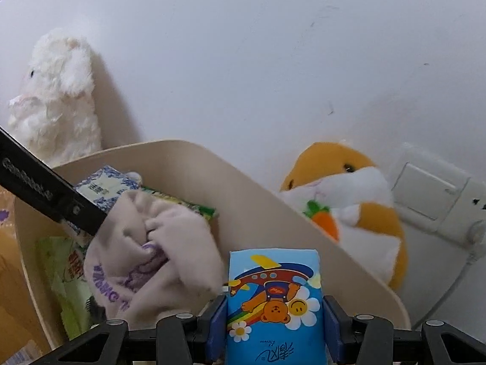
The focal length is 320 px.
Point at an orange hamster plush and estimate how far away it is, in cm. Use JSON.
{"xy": [336, 185], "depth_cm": 28.4}
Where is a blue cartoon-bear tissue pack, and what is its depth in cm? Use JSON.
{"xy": [274, 324], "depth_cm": 11.7}
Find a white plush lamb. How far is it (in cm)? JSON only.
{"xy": [54, 120], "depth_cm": 29.7}
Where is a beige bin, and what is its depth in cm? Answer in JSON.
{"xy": [253, 218], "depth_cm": 29.4}
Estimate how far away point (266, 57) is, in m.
0.306
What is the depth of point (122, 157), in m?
0.281
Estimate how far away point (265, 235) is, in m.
0.289
